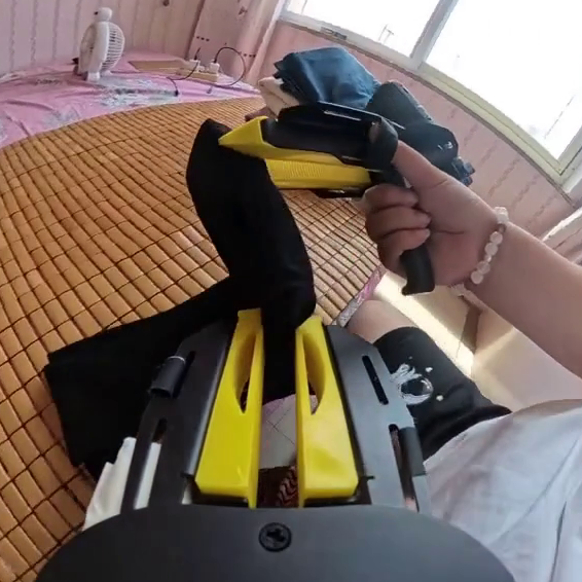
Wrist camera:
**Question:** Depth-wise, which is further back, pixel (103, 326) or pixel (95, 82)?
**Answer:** Pixel (95, 82) lies farther out.

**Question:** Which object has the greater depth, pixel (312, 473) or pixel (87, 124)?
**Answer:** Pixel (87, 124) is the more distant one.

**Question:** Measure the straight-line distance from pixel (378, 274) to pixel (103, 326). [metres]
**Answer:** Roughly 0.525 m in a straight line.

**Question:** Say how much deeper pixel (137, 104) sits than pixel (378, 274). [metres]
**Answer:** Depth difference is 0.168 m.

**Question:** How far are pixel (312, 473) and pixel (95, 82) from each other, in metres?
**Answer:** Somewhere around 1.409 m.

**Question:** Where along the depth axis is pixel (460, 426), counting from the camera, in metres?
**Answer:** About 0.252 m from the camera.

